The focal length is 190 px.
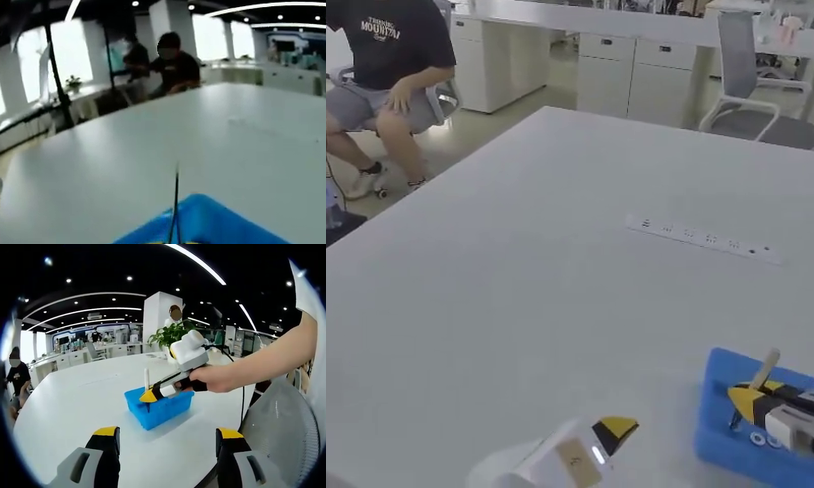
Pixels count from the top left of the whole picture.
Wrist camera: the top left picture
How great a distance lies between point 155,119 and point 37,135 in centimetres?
398.1

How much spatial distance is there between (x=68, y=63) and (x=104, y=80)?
0.919m

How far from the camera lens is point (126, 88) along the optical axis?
7.143ft

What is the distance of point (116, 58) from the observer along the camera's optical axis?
72.35 inches

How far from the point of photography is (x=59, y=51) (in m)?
3.420

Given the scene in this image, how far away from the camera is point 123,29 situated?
1666mm

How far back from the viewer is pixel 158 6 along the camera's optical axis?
3466 millimetres

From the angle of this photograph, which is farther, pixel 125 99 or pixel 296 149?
pixel 125 99

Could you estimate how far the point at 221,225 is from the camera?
0.431 feet

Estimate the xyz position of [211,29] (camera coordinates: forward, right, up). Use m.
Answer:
(4.803, 1.334, 2.689)

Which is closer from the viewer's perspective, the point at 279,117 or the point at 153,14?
the point at 279,117

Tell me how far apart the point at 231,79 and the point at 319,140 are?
290.7cm

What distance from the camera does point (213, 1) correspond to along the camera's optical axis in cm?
391.1

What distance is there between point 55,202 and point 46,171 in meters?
0.144

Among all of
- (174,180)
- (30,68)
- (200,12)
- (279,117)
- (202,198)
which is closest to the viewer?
(202,198)

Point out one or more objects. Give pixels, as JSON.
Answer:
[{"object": "thin tweezers", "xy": [175, 200]}]

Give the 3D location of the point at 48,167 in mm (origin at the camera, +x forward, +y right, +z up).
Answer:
(376, -272, -96)
